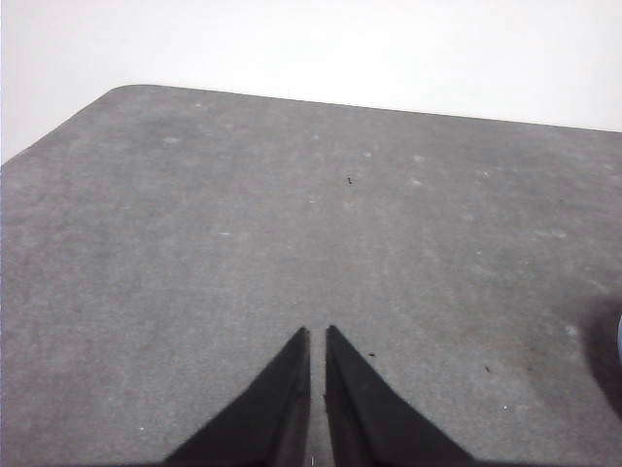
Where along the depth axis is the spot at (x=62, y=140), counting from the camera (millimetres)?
About 498 millimetres
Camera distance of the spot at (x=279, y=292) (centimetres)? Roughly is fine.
About 32 centimetres
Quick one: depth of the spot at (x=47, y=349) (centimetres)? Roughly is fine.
About 26 centimetres
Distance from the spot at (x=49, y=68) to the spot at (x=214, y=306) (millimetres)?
About 597 millimetres
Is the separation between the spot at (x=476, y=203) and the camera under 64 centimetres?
Yes
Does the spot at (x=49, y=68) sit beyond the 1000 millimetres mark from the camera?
No
